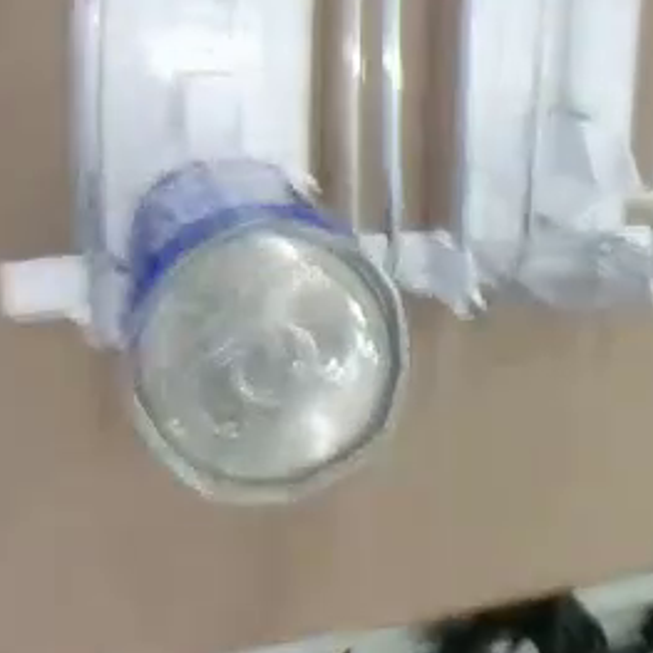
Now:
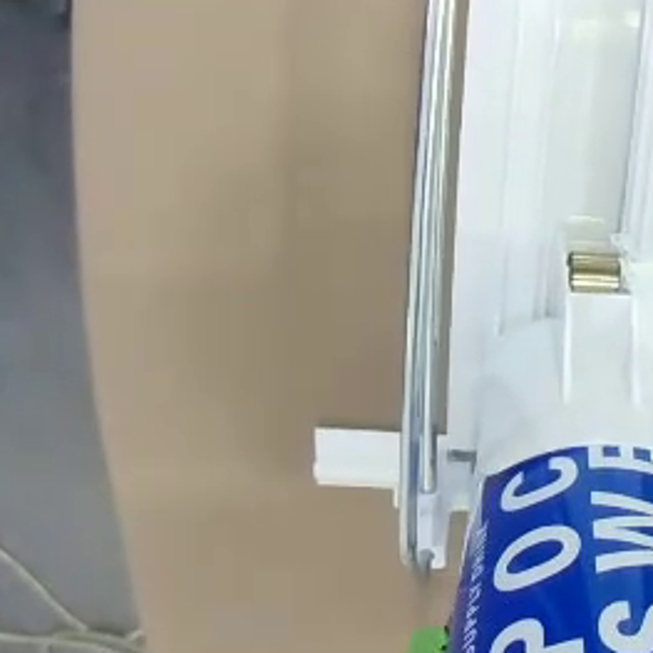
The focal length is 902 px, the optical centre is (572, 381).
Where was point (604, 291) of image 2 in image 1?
[215, 81]
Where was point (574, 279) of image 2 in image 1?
[192, 80]
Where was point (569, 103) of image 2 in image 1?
out of view
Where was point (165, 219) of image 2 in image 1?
out of view
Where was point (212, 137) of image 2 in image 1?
out of view
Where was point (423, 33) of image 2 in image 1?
out of view
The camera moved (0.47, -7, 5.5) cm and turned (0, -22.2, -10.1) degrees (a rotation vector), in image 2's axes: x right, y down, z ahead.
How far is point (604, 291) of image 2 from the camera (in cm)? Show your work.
In image 1: (215, 81)
Lens distortion: too large to triangulate
Depth ≈ 19.2 cm
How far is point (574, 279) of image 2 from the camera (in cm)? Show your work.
In image 1: (192, 80)
Lens distortion: too large to triangulate
Depth ≈ 19.7 cm
